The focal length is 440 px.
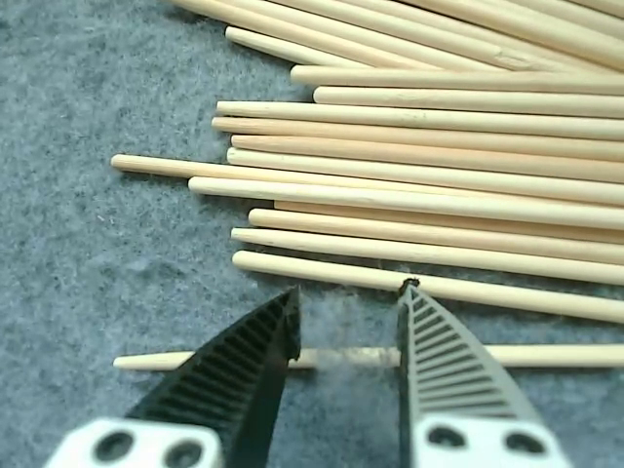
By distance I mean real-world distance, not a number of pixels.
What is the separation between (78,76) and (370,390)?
15.3 cm

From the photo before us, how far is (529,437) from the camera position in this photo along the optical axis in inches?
2.66

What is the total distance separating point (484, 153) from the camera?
0.414 ft

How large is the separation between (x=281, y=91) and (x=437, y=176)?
6.0cm

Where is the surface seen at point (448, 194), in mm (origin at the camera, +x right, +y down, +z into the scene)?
(40, -11, 129)

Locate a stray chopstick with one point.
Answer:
[556, 356]

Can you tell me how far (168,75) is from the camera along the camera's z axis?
0.517 ft

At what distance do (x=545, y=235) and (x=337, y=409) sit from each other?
79mm

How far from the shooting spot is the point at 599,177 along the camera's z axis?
0.120m

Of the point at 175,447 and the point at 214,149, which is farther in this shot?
the point at 214,149

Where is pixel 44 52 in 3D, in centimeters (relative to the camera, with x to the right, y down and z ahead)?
(-10.3, -7.0, 17.0)

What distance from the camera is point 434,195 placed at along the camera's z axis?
0.127m

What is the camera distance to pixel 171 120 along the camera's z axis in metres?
0.156

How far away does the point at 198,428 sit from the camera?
0.077 meters

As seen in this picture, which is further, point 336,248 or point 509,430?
point 336,248

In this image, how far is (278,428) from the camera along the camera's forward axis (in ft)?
0.450

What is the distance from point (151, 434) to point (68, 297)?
4.11 inches

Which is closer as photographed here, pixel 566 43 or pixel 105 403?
pixel 566 43
